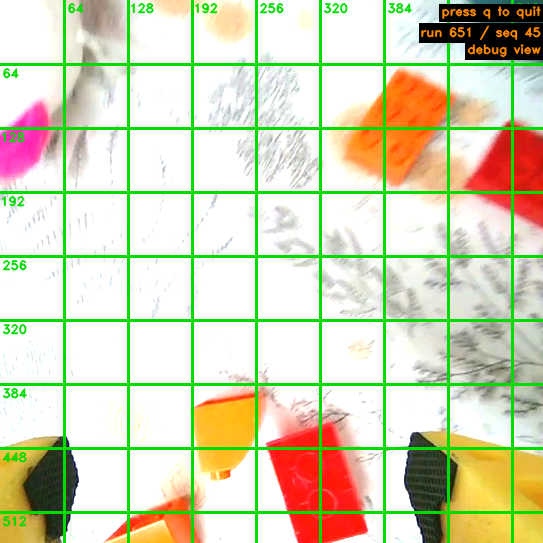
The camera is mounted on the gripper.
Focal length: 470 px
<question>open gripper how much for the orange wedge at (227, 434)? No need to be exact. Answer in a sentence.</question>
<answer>Width-wise, the orange wedge at (227, 434) comes in at 3 cm.</answer>
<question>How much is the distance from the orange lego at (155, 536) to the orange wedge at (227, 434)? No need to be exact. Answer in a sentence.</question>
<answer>The distance separating the orange lego at (155, 536) and the orange wedge at (227, 434) is roughly 5 cm.</answer>
